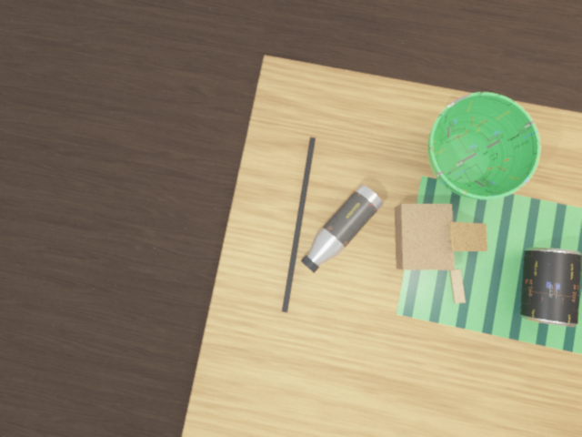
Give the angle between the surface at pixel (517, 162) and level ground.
around 68°
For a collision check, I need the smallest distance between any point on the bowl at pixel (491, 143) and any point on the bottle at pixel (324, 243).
around 88 millimeters
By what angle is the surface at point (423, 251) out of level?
around 0°
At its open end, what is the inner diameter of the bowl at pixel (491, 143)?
around 153 millimeters
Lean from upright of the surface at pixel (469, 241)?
around 56°
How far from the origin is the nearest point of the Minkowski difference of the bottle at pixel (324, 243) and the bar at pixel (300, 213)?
around 14 millimeters
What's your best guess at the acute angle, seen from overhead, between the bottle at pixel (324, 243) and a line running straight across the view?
around 48°
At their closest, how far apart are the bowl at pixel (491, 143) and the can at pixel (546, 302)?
around 94 millimeters
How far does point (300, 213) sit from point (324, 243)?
around 75 millimeters
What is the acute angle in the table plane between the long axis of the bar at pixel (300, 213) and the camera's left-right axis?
around 81°
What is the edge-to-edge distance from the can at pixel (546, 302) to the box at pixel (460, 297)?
around 80 millimeters
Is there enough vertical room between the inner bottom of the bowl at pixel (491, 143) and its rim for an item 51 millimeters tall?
yes
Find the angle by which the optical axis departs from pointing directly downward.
around 5°
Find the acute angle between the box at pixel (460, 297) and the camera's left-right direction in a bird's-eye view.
around 84°
